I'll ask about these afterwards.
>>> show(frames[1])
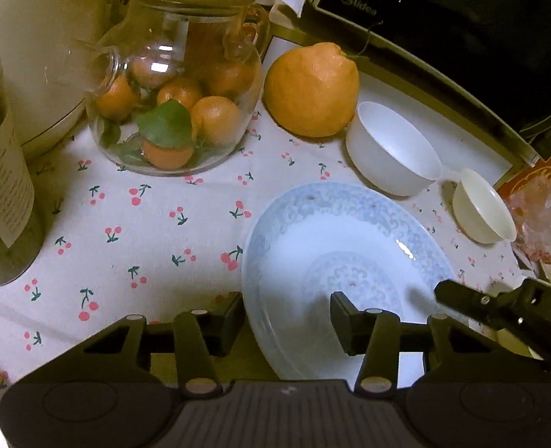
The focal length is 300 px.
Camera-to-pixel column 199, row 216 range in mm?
189 millimeters

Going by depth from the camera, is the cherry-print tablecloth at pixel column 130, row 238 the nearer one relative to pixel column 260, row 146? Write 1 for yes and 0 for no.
1

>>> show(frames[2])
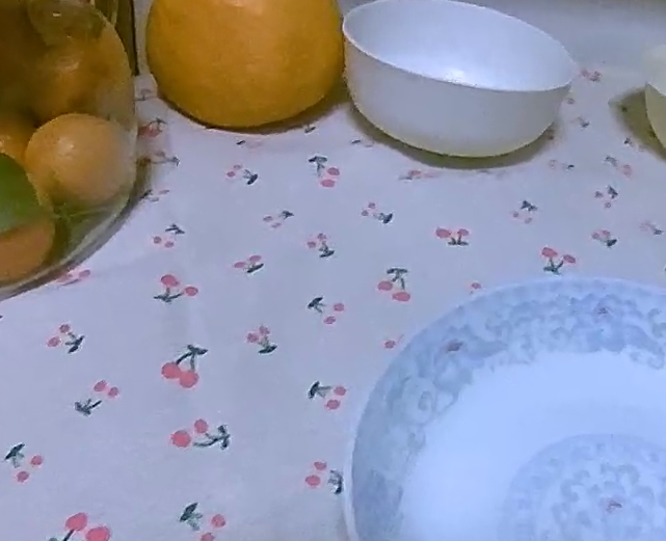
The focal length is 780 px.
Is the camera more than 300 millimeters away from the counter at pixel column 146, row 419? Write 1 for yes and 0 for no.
0

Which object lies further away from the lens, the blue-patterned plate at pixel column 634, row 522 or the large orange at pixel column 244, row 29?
the large orange

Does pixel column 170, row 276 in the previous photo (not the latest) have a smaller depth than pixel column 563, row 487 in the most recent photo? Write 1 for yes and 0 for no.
1

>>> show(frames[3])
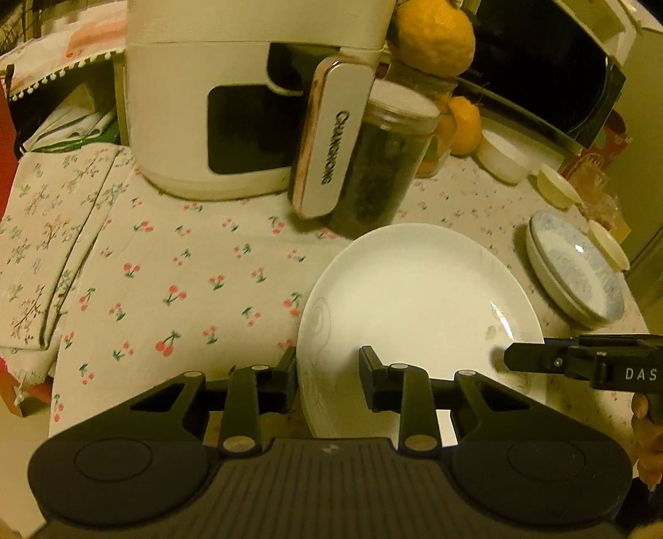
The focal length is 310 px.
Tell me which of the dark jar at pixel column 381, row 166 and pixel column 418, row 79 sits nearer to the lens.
the dark jar at pixel column 381, row 166

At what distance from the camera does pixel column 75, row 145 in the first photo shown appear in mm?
185 millimeters

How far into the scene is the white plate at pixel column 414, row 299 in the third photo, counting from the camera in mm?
198 millimeters

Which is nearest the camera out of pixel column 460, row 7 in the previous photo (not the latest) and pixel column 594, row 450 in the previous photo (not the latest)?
pixel column 594, row 450 in the previous photo (not the latest)

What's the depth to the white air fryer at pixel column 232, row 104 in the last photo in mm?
174 millimeters

